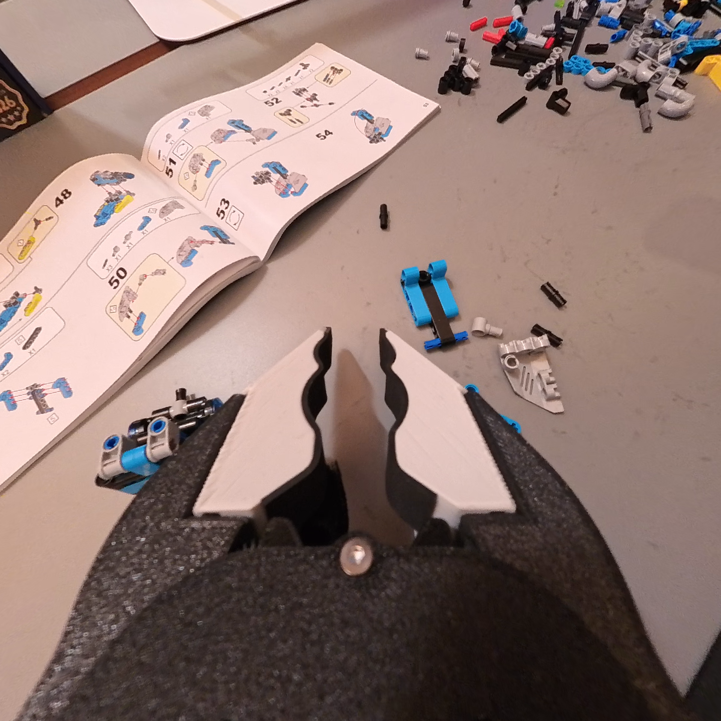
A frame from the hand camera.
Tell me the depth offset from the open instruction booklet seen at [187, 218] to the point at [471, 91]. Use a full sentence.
The point at [471, 91] is more remote from the camera than the open instruction booklet seen at [187, 218] by 0.056 m.

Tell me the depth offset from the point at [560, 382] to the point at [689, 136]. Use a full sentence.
The point at [689, 136] is more remote from the camera than the point at [560, 382] by 0.056 m.

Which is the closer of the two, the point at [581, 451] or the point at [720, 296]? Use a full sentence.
From the camera's viewpoint, the closer of the point at [581, 451] and the point at [720, 296] is the point at [581, 451].

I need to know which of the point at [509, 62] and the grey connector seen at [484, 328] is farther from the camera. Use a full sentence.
From the camera's viewpoint, the farther of the point at [509, 62] and the grey connector seen at [484, 328] is the point at [509, 62].

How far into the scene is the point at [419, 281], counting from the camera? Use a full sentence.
From the lens, the point at [419, 281] is about 0.173 m away.

